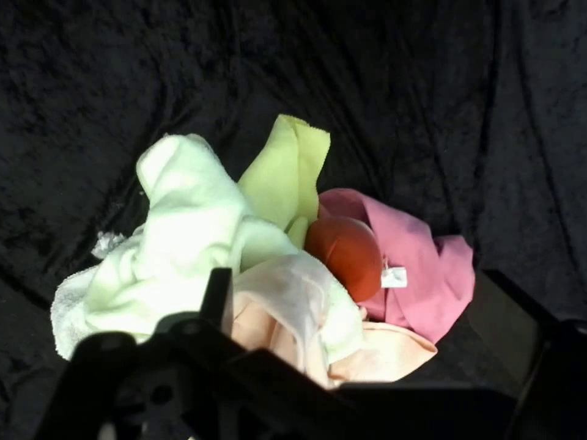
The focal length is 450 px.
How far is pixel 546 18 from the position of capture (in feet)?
1.377

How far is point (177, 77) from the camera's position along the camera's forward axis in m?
0.406

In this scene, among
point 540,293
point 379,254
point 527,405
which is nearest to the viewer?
point 527,405

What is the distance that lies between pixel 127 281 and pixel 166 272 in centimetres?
6.7

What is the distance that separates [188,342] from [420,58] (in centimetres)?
38.9

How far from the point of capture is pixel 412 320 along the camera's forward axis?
45.2 cm

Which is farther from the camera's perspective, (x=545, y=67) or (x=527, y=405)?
(x=545, y=67)

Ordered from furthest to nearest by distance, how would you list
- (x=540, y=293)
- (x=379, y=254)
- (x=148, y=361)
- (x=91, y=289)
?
(x=540, y=293) > (x=91, y=289) > (x=379, y=254) > (x=148, y=361)

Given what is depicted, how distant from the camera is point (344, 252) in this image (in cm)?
38.3

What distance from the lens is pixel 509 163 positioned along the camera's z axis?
47.0 centimetres

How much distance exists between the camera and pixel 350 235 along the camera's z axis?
38.9 cm

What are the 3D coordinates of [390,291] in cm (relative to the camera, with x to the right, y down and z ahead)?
(9.5, 7.1, 44.6)

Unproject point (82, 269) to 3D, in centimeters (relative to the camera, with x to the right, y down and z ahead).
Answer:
(-22.3, 5.2, 46.4)

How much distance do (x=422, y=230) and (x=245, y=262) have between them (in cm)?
18.7

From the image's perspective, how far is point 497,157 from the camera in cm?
46.6

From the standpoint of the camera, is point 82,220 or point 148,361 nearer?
point 148,361

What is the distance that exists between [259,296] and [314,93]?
216 mm

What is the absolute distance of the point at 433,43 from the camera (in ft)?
1.371

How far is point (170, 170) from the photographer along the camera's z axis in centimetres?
36.9

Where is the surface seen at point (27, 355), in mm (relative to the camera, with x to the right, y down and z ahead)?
(-307, 157, 501)

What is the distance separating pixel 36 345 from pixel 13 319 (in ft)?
0.133

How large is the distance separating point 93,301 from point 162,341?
360 mm

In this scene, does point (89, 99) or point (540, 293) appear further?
point (540, 293)
